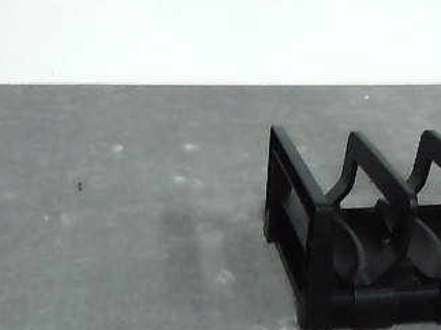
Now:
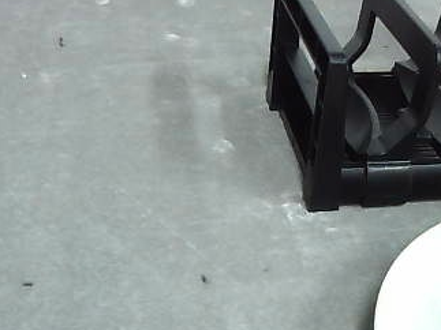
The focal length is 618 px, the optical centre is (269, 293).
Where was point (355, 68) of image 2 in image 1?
[343, 205]
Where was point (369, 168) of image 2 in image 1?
[356, 296]
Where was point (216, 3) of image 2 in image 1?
[218, 147]
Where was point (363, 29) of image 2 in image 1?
[347, 176]
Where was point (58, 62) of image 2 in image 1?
[77, 204]
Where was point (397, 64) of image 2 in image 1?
[380, 201]
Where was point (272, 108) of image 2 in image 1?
[269, 240]
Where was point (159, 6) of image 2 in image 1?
[167, 151]
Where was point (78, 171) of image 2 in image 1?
[94, 304]
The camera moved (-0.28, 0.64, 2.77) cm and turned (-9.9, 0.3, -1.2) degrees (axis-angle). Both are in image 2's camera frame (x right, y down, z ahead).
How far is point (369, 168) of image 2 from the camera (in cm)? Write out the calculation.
Match in image 1: (356, 296)
Lens distortion: small
With the camera's turn undone = (356, 296) rotated by (9.9, -0.3, 1.2) degrees = (355, 190)
Disparity in y = 190 - 168 = 22 px
Pixels from centre = 190 - 293 = -103 px
Depth = (focal length * move down - pixels from centre * move ahead) / disparity = (618 * 0.64 - (-103) * 2.77) / 22 = (395.52 - (-285.31)) / 22 = 680.83 / 22 = 30.9 cm
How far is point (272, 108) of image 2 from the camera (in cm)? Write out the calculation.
Match in image 1: (269, 240)
Lens distortion: small
With the camera's turn undone = (269, 240) rotated by (9.9, -0.3, 1.2) degrees = (268, 130)
Disparity in y = 130 - 108 = 22 px
Pixels from centre = 130 - 293 = -163 px
Depth = (focal length * move down - pixels from centre * move ahead) / disparity = (618 * 0.64 - (-163) * 2.77) / 22 = (395.52 - (-451.51)) / 22 = 847.03 / 22 = 38.5 cm
